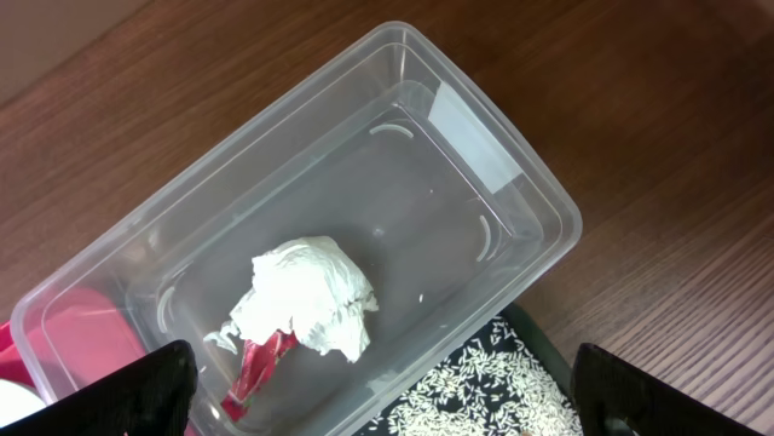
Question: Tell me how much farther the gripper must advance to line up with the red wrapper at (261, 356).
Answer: Roughly 15.6 centimetres.

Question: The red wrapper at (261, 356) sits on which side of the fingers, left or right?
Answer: The red wrapper at (261, 356)? left.

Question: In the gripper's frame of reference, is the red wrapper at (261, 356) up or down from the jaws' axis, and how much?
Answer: Go 15.1 centimetres down.

